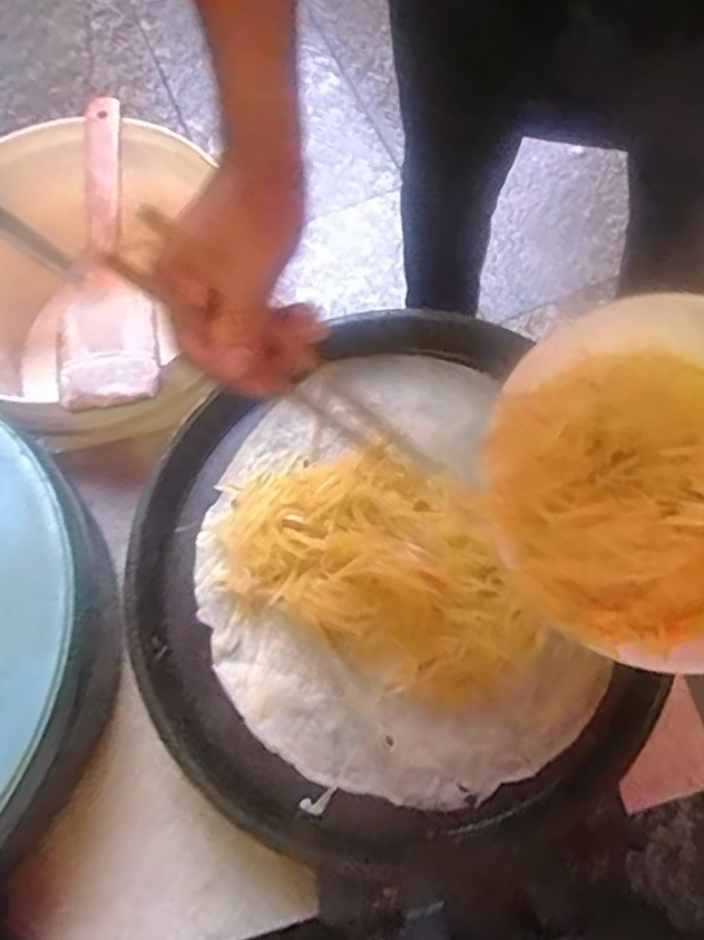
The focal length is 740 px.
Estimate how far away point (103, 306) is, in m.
0.55
